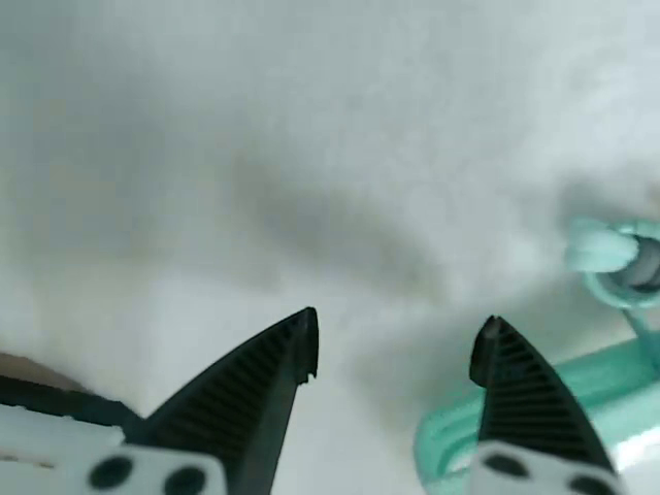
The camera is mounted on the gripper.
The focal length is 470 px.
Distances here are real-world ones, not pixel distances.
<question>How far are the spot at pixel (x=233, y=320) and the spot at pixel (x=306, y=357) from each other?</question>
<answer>5.1 cm</answer>
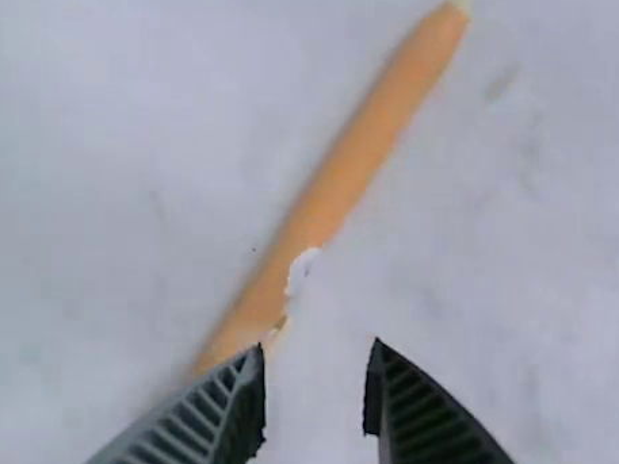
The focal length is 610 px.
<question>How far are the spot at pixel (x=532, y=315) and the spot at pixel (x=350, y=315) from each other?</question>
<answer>4.5 cm</answer>
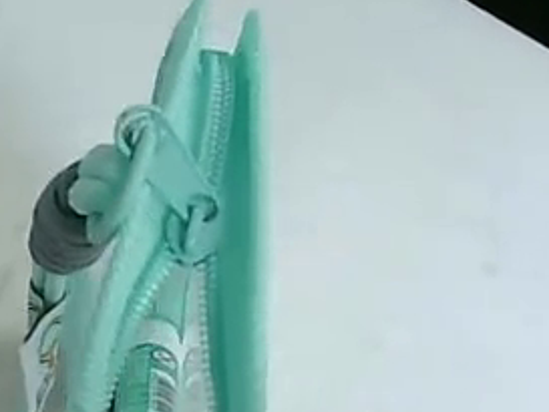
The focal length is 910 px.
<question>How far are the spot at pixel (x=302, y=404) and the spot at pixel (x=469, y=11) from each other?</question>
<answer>22.8 cm</answer>
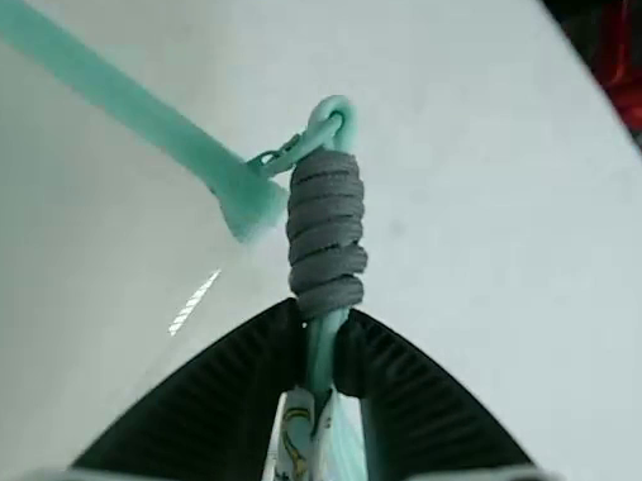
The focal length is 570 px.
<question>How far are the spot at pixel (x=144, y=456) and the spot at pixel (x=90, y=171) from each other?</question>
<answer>16.2 cm</answer>
